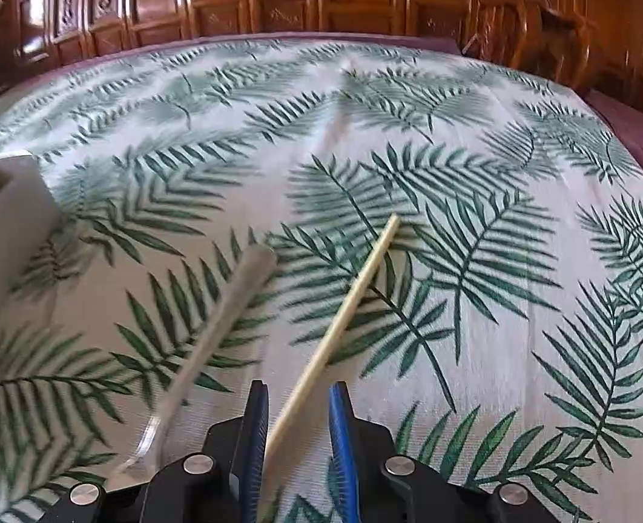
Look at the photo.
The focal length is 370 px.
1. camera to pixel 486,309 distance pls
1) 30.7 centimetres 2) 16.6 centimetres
2
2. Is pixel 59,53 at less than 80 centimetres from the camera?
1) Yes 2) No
2
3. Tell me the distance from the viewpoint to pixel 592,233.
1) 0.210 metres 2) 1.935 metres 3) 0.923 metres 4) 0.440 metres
1
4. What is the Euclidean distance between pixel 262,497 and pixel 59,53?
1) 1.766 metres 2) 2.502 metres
1
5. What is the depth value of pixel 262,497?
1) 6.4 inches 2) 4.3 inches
2
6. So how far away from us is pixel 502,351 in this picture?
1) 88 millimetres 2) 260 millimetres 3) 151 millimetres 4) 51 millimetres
3
